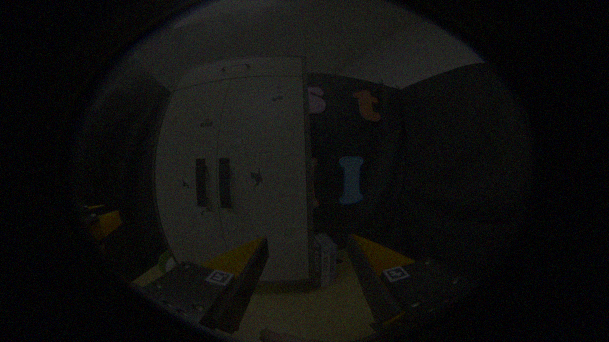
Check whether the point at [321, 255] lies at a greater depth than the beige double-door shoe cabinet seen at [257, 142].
yes
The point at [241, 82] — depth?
16.2 in
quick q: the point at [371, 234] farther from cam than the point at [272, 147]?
yes
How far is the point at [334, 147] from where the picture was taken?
33.5 in
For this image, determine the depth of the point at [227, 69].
15.7 in
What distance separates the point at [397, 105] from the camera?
33.2 in
